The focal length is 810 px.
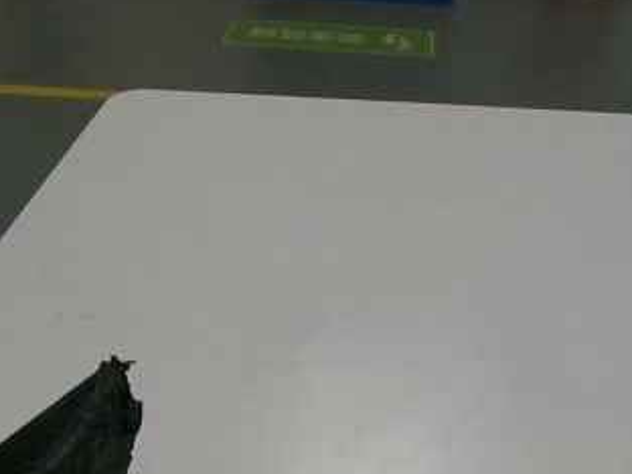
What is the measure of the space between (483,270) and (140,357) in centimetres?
20.9

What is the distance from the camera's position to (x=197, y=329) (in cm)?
44.9

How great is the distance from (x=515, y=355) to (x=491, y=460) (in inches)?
3.19

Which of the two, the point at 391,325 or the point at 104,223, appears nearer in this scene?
the point at 391,325

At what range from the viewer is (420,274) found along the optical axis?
19.35 inches

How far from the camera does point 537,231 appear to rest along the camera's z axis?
1.748 ft

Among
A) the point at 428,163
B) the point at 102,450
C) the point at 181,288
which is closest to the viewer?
the point at 102,450

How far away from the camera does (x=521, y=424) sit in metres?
0.38

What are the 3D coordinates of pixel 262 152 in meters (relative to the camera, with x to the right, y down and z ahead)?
(-0.040, -0.065, 0.632)

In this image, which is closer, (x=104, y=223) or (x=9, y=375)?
(x=9, y=375)

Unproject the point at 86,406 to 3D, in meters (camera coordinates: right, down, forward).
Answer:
(-0.025, 0.018, 0.090)

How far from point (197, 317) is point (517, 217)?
0.756 feet

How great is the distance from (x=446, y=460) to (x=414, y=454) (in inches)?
0.58

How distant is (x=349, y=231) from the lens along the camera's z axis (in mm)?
534

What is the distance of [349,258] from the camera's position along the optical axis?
508 millimetres

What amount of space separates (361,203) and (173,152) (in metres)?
0.16

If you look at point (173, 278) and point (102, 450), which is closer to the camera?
point (102, 450)

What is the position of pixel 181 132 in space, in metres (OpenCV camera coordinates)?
(-0.108, -0.084, 0.664)

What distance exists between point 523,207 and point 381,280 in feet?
0.45

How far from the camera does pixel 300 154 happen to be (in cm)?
62.9

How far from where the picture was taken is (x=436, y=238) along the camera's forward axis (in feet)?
1.73

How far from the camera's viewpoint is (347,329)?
1.466 feet

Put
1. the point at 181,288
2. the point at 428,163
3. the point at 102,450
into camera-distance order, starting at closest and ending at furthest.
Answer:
the point at 102,450
the point at 181,288
the point at 428,163
